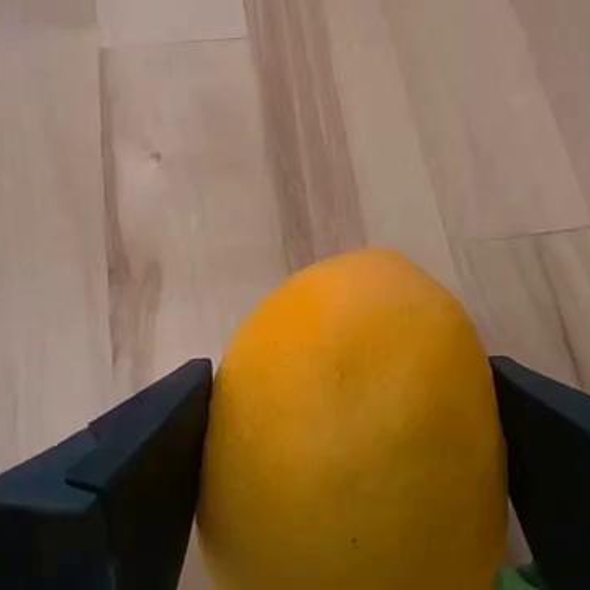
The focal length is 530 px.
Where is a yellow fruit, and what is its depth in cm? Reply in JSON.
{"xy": [353, 499], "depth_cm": 7.4}
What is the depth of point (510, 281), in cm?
14.8
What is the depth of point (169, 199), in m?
0.15
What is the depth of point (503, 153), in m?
0.16
